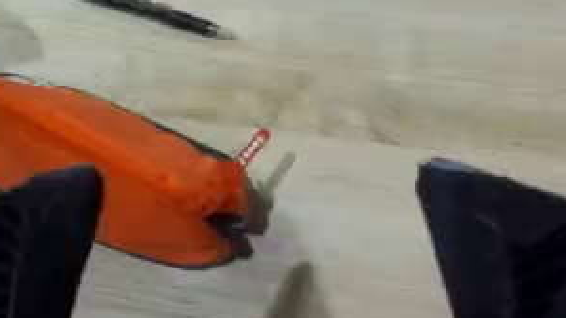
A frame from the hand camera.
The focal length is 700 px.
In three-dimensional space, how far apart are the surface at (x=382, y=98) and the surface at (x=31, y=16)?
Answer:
about 274 millimetres
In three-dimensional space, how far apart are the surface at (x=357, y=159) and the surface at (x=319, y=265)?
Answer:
about 75 millimetres
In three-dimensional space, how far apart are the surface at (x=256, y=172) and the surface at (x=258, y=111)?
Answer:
about 44 millimetres
